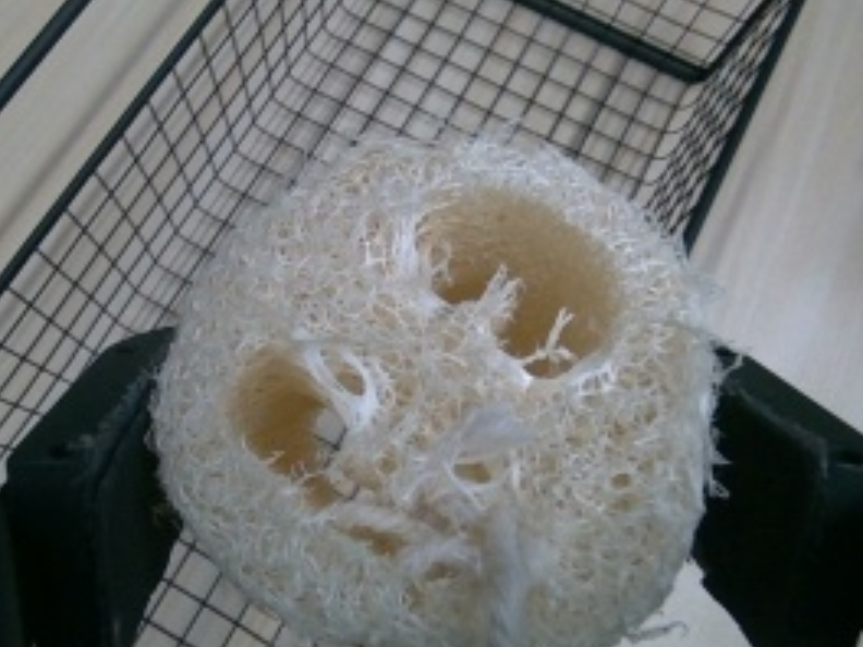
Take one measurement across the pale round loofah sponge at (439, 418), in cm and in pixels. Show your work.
True size ≈ 5.7 cm
Opposite edges: (337, 641), (560, 158)
Size in pixels = √((560 - 337)² + (641 - 158)²) = 532 px
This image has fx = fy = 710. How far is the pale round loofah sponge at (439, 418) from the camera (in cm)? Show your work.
Distance = focal length · true size / size in pixels = 710 · 5.7 / 532 = 7.6 cm
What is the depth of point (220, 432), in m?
0.07
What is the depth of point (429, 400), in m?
0.07
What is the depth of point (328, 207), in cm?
7.8
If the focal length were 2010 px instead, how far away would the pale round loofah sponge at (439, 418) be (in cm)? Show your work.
Distance = focal length · true size / size in pixels = 2010 · 5.7 / 532 = 21.5 cm
